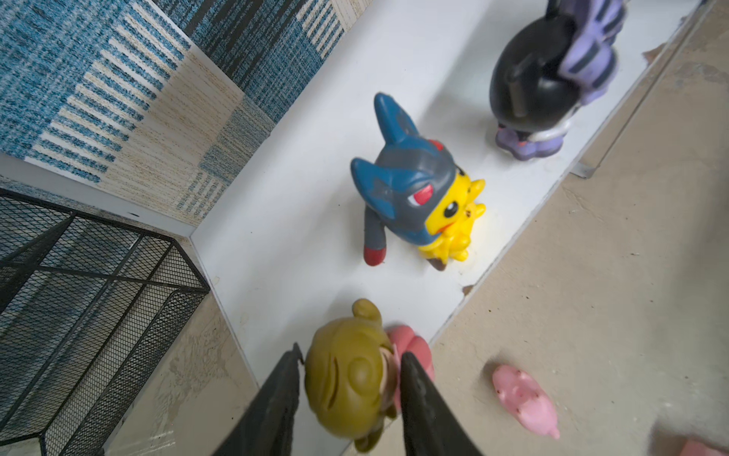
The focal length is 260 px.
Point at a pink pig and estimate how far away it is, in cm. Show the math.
Pixel: (525, 401)
Endpoints: (514, 416), (542, 389)
Size in the image = √((542 − 514)² + (416 − 389)²) = 39 px
Actual size ≈ 2.8 cm
Distance = focal length × actual size / size in the image = 260 × 2.8 / 39 = 18.7 cm
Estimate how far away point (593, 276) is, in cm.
22.4
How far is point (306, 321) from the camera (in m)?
0.148
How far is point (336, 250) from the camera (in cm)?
15.5
